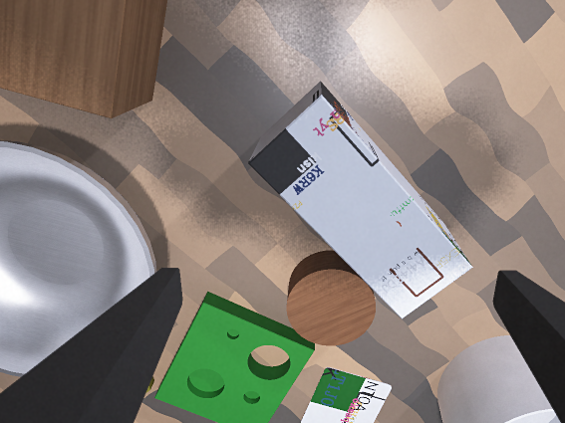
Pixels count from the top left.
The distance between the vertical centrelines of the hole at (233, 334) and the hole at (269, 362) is 0.034 meters.
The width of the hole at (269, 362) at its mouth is 0.030 meters.
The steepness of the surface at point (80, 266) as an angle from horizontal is 0°.
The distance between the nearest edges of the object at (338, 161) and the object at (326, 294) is 0.011 meters.
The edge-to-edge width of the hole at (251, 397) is 0.012 meters.
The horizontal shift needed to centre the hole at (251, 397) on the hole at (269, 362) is 0.034 meters.
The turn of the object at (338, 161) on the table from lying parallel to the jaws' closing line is 47°.
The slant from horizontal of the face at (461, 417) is 87°.
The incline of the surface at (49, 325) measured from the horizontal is 40°.
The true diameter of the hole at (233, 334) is 0.008 meters.
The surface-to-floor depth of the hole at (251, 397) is 0.005 meters.
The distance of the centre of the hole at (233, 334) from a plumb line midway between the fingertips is 0.134 meters.
